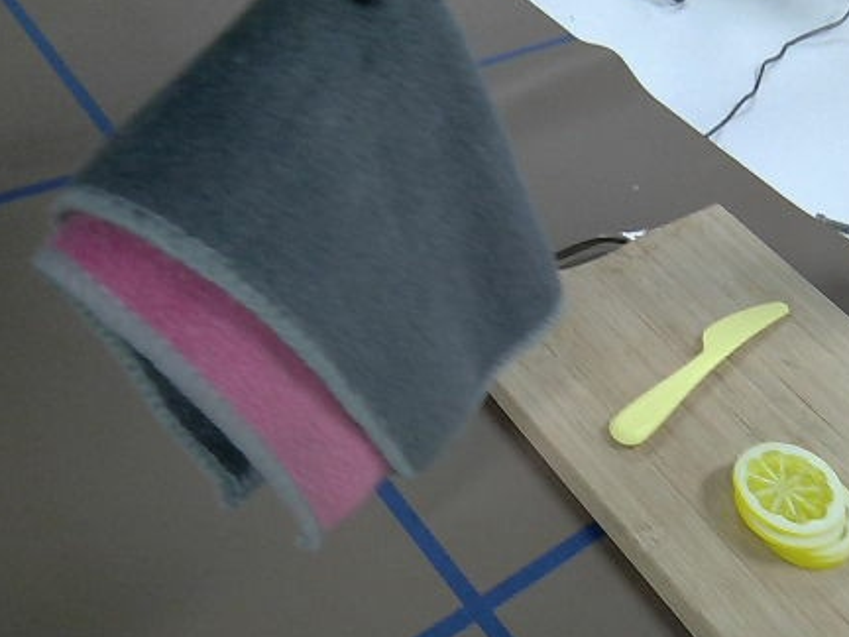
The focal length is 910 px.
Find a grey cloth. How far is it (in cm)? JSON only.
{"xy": [325, 168], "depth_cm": 22.3}
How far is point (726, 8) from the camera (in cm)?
111.7
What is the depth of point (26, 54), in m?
0.675
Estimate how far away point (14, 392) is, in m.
0.486
